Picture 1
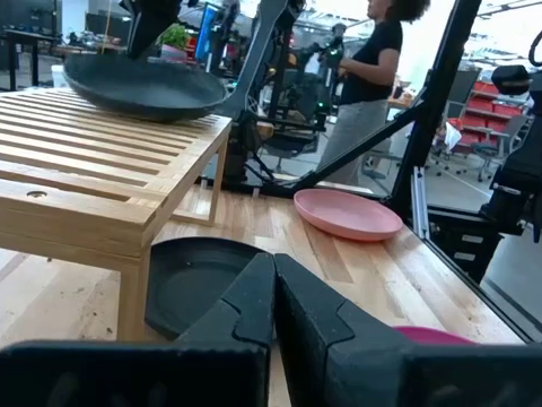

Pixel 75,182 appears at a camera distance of 18.5cm.
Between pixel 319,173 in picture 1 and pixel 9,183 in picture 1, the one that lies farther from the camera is pixel 319,173 in picture 1.
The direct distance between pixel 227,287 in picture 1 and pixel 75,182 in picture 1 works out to 26.5cm.
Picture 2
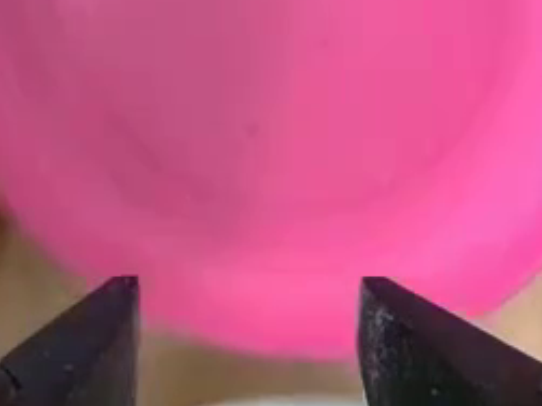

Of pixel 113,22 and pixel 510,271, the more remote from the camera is pixel 510,271.
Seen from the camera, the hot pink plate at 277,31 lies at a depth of 18.3cm.
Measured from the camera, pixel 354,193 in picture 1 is 83.8cm away.
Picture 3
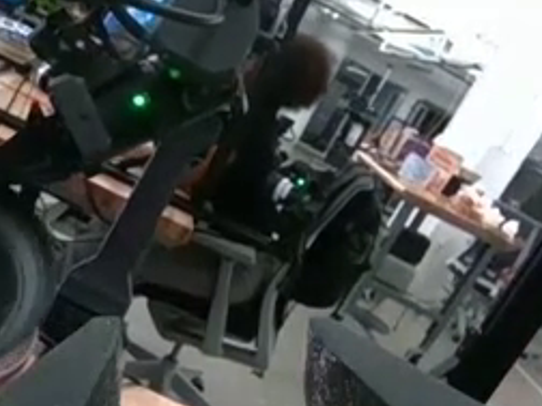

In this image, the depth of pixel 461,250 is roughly 501.2cm.
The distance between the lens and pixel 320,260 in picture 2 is 18.9cm.
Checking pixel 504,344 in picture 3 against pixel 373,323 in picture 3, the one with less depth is pixel 504,344 in picture 3.
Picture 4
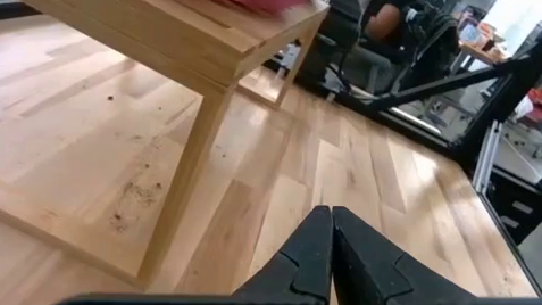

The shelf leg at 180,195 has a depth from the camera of 20.4cm.
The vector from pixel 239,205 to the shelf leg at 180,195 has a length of 14.8cm.
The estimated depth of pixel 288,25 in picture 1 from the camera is 71.5cm.
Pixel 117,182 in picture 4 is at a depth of 31.0cm.
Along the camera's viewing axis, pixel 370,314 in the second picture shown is 10.0cm out.
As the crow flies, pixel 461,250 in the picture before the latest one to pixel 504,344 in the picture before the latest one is 445.0cm.
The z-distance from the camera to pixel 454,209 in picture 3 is 433.0cm.
